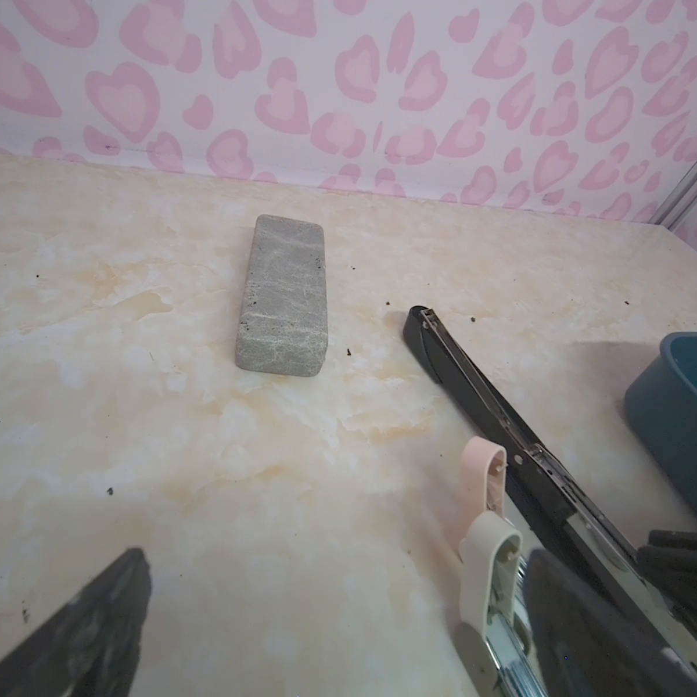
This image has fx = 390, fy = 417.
the grey speckled block at pixel (283, 320) from gripper fingertips:
20.8 cm
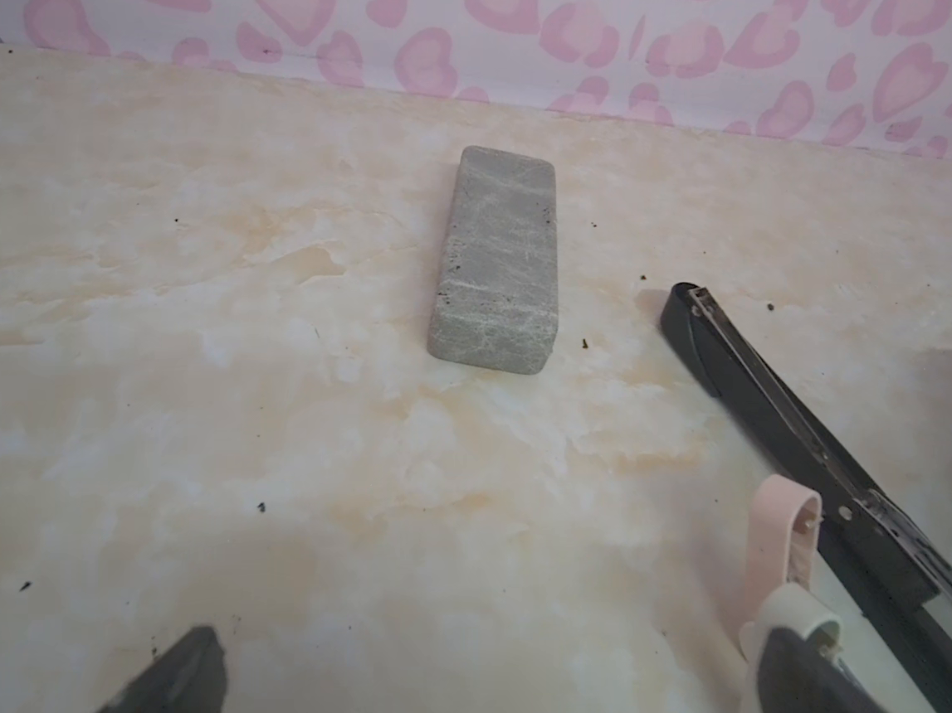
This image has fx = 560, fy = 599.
the grey speckled block at pixel (492, 326) from gripper fingertips:
19.6 cm
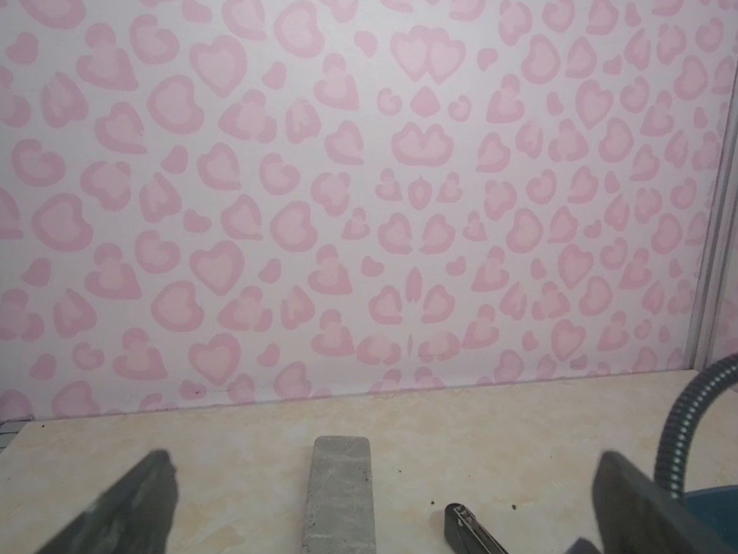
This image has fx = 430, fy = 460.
the grey speckled block at pixel (338, 530) from gripper fingertips:
36.6 cm
